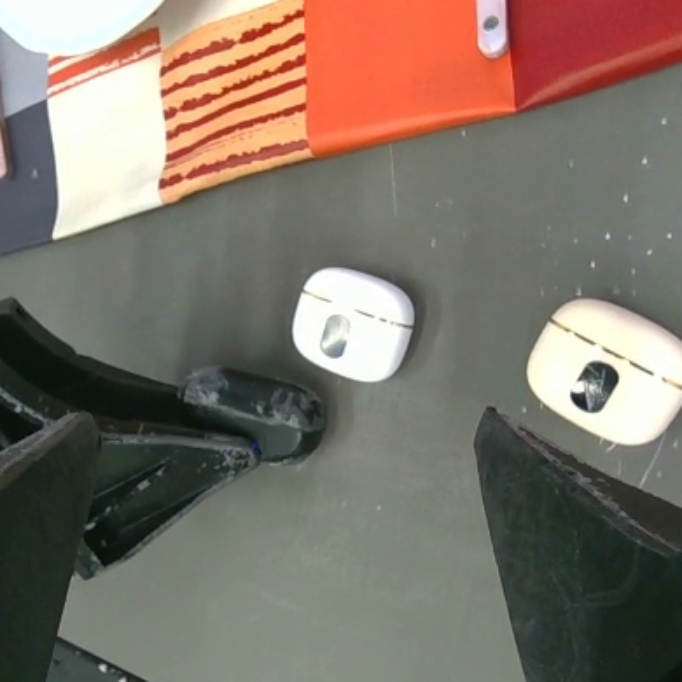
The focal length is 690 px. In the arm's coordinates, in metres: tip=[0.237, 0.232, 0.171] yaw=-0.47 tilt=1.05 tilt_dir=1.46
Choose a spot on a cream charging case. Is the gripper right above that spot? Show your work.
Cream charging case: at (616, 373)
Where the gripper would land: (488, 407)
Gap right in the image ≈ 0.051 m
Gap up in the image ≈ 0.014 m
Image right, in the arm's axes = (cos(yaw), sin(yaw)) = (cos(-0.47), sin(-0.47)) = (0.892, -0.453)
Image up, in the arm's axes = (-sin(yaw), cos(yaw)) = (0.453, 0.892)
Move = gap right × image right + gap up × image up = 0.051 × (0.892, -0.453) + 0.014 × (0.453, 0.892) = (0.052, -0.011) m
Goal = tip + move = (0.237, 0.232) + (0.052, -0.011) = (0.289, 0.221) m
Distance to move = √(0.052² + (-0.011)²) = 0.053 m
Lined up (within 0.02 m)? 0.053 ≥ 0.02, so no
